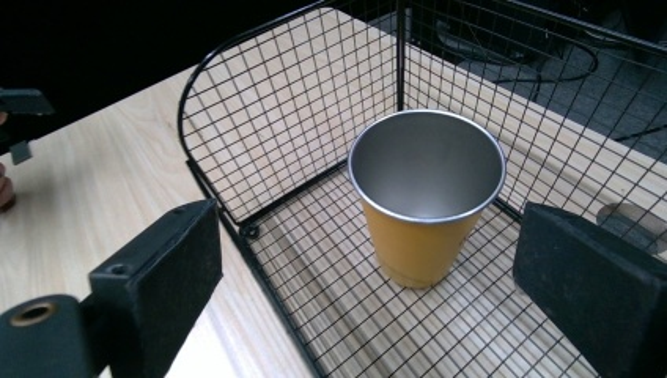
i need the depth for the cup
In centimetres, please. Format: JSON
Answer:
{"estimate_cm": 25.5}
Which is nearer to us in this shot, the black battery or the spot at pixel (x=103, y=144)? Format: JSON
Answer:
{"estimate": null}
